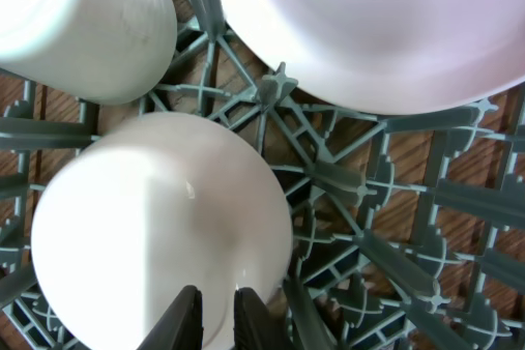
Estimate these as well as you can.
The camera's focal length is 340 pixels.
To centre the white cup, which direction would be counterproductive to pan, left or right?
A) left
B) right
B
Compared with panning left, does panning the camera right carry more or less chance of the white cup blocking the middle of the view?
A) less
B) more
A
